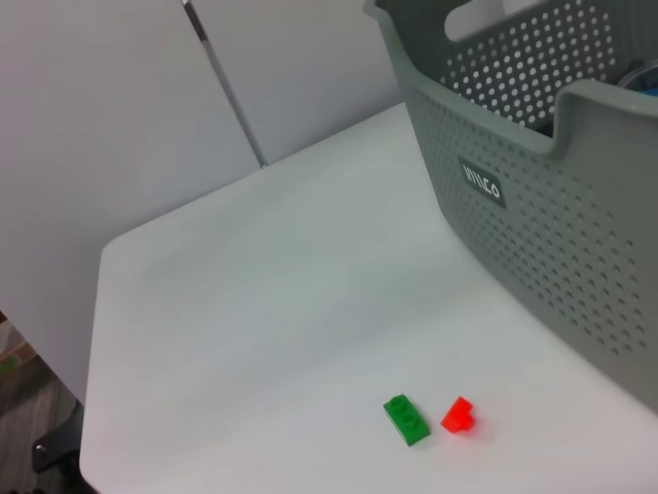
For this image, determine the depth of the point at (355, 268).
(A) 1.044 meters
(B) 0.545 meters
Answer: (B) 0.545 meters
Say the depth of the point at (191, 432).
(A) 0.456 meters
(B) 0.233 meters
(C) 0.119 meters
Answer: (A) 0.456 meters
Distance from camera: which is greater, the point at (63, 369) or the point at (370, 41)?
(A) the point at (370, 41)
(B) the point at (63, 369)
Answer: (B) the point at (63, 369)
From the camera's point of view, which is nearer: the point at (364, 303) or the point at (445, 460)?
(A) the point at (364, 303)
(B) the point at (445, 460)
Answer: (B) the point at (445, 460)
Give me the range from the camera to the point at (554, 56).
(A) 0.379 meters
(B) 0.543 meters
Answer: (B) 0.543 meters
Next, the distance between the point at (191, 432) and the point at (370, 41).
(A) 0.233 meters
(B) 0.107 meters
(C) 0.049 meters
(D) 0.507 meters
Answer: (D) 0.507 meters
